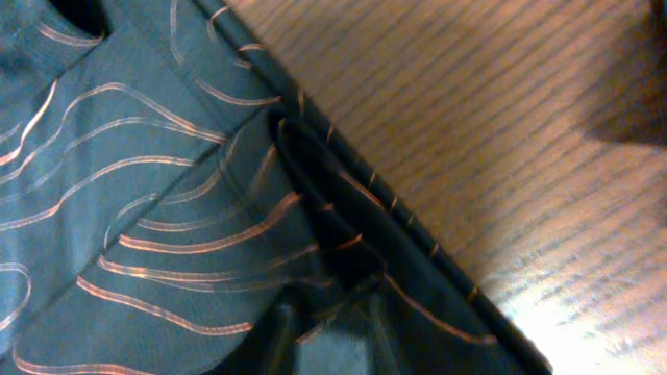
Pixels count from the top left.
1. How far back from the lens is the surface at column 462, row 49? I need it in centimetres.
8.8
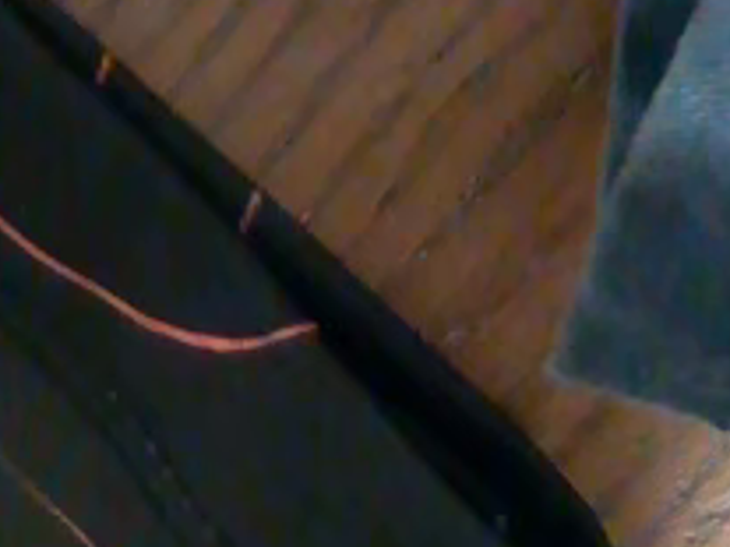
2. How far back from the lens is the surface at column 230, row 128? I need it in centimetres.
9.0
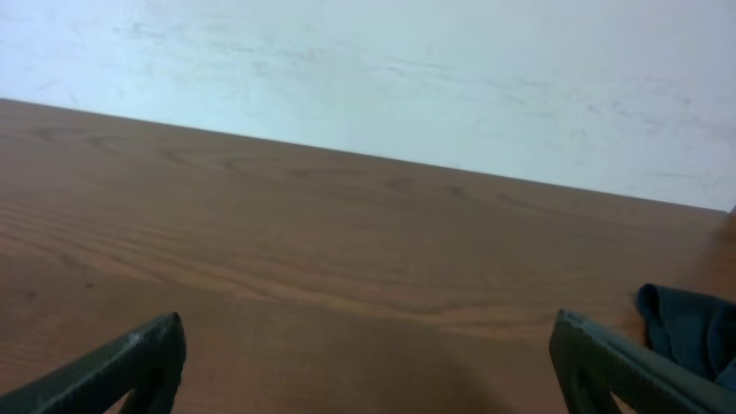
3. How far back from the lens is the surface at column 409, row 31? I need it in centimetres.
51.4
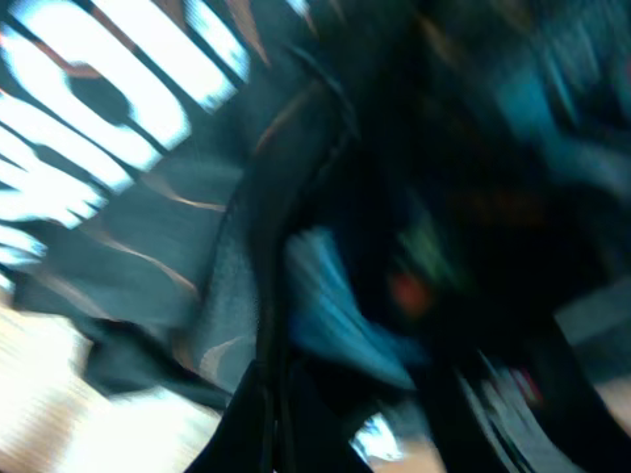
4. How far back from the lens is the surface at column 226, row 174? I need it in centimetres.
11.8
